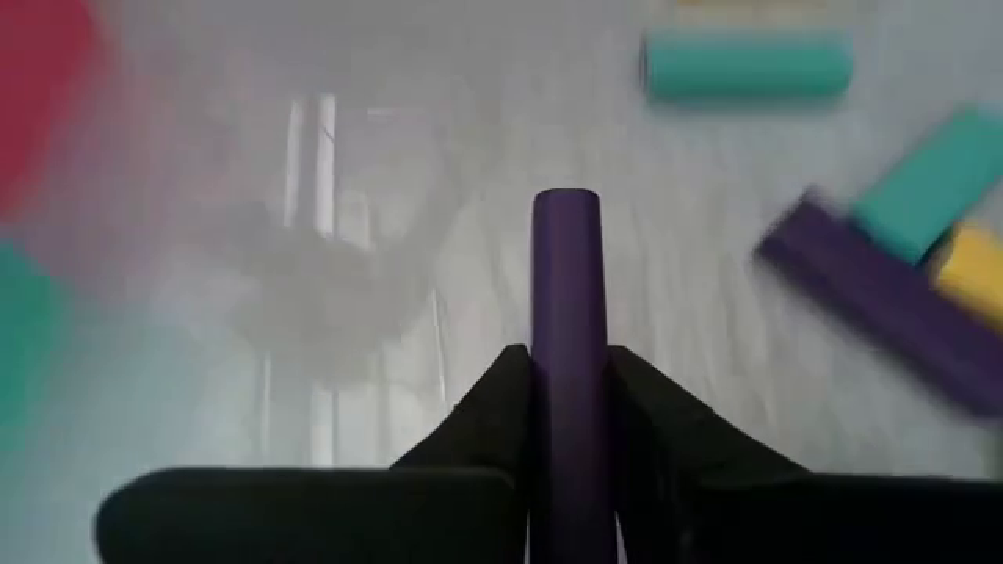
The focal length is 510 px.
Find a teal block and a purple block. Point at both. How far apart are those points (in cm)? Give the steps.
Teal block: pixel (920, 198), depth: about 16.1 cm
Purple block: pixel (823, 253), depth: about 15.1 cm
Offset across the image: about 4.3 cm
Depth offset = 16.1 - 15.1 = 1.0 cm
Distance = sqrt(offset across the image^2 + depth offset^2) = sqrt(4.3^2 + 1.0^2) = 4.4 cm
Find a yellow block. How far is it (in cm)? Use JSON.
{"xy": [969, 276], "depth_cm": 14.8}
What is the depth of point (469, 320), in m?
0.15
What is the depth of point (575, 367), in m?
0.09
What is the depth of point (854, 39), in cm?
21.9
